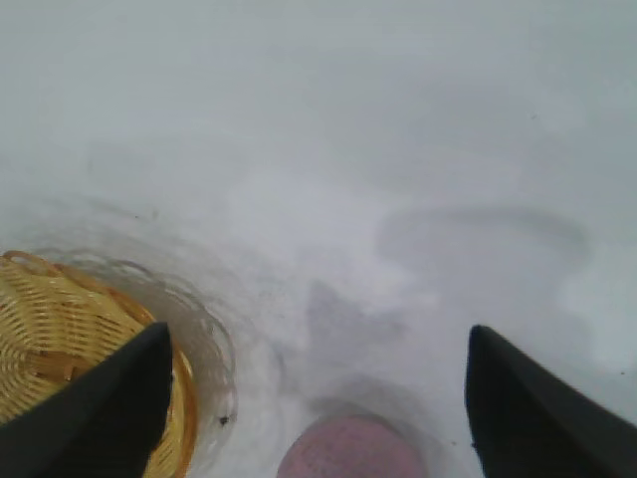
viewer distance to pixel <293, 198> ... 255 mm
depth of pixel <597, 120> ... 220 mm
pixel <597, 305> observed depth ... 213 mm
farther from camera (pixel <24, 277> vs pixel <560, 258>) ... Pixel <24, 277>
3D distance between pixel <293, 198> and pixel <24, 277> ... 141 mm
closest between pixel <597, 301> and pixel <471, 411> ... Pixel <471, 411>
